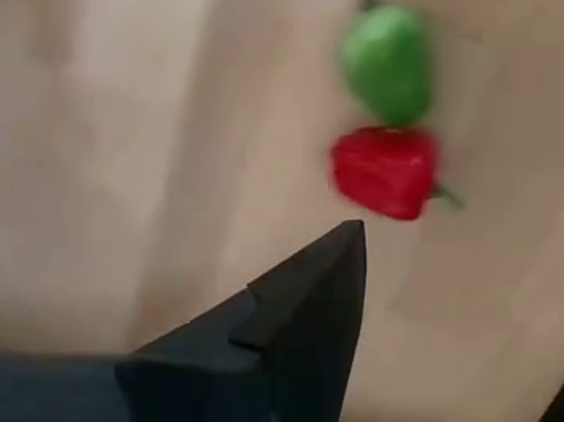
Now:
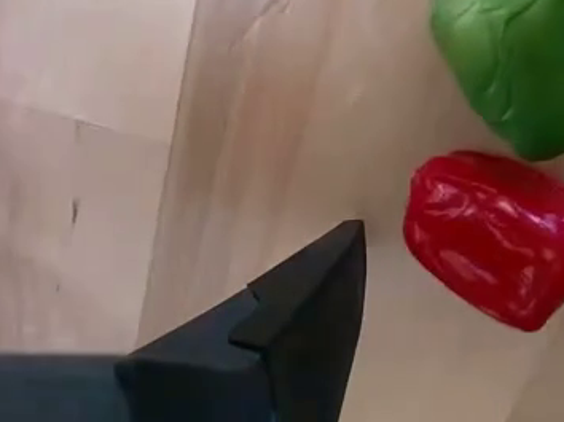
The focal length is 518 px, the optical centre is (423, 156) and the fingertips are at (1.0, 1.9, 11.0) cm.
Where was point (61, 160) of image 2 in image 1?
[112, 114]
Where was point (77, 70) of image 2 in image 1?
[125, 61]
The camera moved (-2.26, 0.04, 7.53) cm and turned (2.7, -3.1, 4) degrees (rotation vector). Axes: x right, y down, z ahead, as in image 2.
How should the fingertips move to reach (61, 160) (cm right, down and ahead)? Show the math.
Same point in image 1: (112, 114)
Lens distortion: small
Without the rotation = (112, 114) rotated by (-2.7, 3.1, -4) degrees = (148, 159)
Parallax in x = 148 - 61 = 87 px
Pixels from centre = 148 - 423 = -275 px
Depth = (focal length · move right - pixels from centre · move ahead) / parallax = (518 · (-2.26) - (-275) · 7.53) / 87 = (-1170.68 - (-2070.75)) / 87 = 900.07 / 87 = 10.3 cm
Right of the camera = (x - centre x) · depth / focal length = (61 - 423) · 10.3 / 518 = -7.2 cm
Down from the camera = (y - centre y) · depth / focal length = (160 - 156) · 10.3 / 518 = 0.1 cm
Offset = (right, down, depth) - fingertips = (-7.2, 0.1, 10.3) - (1.0, 1.9, 11.0) = (-8.2, -1.8, -0.7) cm
Between the fingers? no
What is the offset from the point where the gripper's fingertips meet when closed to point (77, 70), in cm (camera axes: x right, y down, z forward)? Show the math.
Same point in image 1: (125, 61)
Lens distortion: small
Without the rotation = (125, 61) rotated by (-2.7, 3.1, -4) degrees = (158, 108)
Parallax in x = 158 - 77 = 81 px
Pixels from centre = 158 - 423 = -265 px
Depth = (focal length · move right - pixels from centre · move ahead) / parallax = (518 · (-2.26) - (-265) · 7.53) / 81 = (-1170.68 - (-1995.45)) / 81 = 824.77 / 81 = 10.2 cm
Right of the camera = (x - centre x) · depth / focal length = (77 - 423) · 10.2 / 518 = -6.8 cm
Down from the camera = (y - centre y) · depth / focal length = (70 - 156) · 10.2 / 518 = -1.7 cm
Offset = (right, down, depth) - fingertips = (-6.8, -1.7, 10.2) - (1.0, 1.9, 11.0) = (-7.8, -3.6, -0.8) cm
Between the fingers? no
